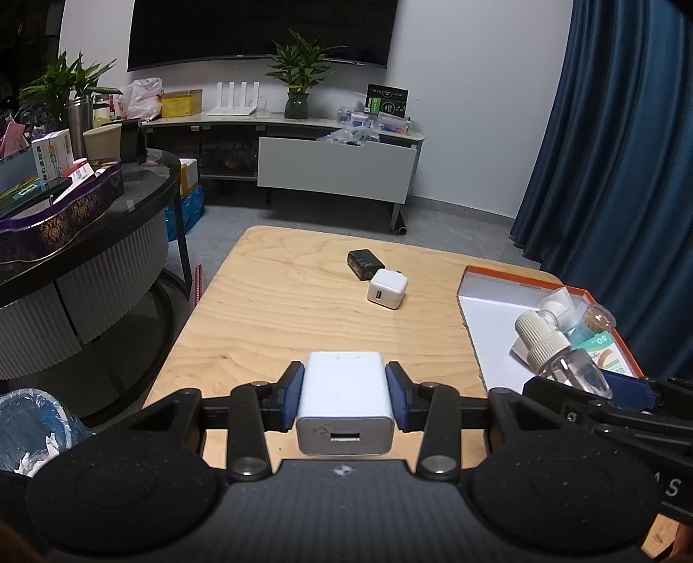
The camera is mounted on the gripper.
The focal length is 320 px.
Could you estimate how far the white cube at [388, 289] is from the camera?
312 millimeters
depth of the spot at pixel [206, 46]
928 millimeters
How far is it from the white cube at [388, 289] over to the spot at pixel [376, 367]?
188 millimeters
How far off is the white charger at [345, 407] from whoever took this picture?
109 millimeters
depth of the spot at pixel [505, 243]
1336 millimeters
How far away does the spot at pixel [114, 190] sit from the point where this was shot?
327 millimeters
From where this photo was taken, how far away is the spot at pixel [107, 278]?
364 millimeters
